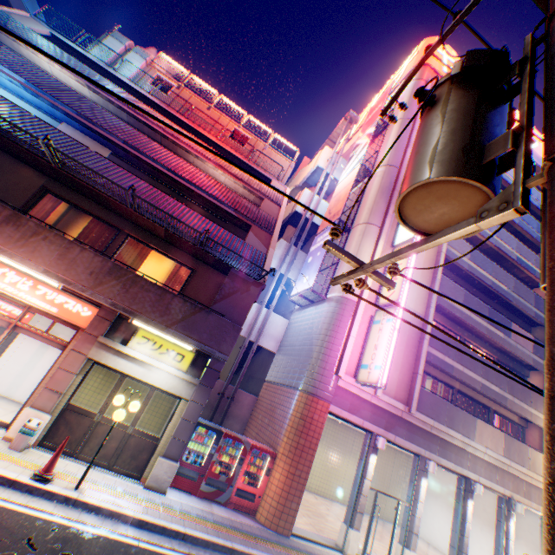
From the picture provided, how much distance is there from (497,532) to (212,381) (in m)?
15.9

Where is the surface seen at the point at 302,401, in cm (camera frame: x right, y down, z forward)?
(99, 500, 1115)

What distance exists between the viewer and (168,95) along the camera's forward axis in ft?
62.1

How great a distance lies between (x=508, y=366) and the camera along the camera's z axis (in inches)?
701

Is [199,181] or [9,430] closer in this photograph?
[9,430]

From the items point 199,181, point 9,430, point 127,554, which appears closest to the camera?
point 127,554

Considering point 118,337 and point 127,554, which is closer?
point 127,554

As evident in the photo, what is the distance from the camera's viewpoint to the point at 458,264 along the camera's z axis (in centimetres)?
1619

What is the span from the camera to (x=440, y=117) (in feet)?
8.60

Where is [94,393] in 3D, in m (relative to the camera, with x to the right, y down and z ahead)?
(-7.22, 4.56, 10.93)

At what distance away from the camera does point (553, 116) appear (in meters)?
1.81

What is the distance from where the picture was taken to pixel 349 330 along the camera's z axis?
1220 centimetres

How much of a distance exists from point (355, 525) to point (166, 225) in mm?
13018

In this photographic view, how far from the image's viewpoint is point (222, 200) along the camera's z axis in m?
13.1

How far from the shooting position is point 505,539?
13.0 meters

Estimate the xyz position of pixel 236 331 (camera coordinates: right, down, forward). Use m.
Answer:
(-1.42, 1.87, 9.59)

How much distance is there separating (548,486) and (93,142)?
16137 millimetres

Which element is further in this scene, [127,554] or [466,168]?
[127,554]

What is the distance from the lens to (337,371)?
37.4ft

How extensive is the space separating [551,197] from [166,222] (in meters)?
9.98

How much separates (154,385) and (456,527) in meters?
14.6

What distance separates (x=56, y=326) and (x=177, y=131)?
1206 cm

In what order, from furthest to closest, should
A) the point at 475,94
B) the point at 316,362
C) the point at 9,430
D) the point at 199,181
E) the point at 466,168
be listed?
the point at 199,181 > the point at 316,362 > the point at 9,430 > the point at 475,94 > the point at 466,168
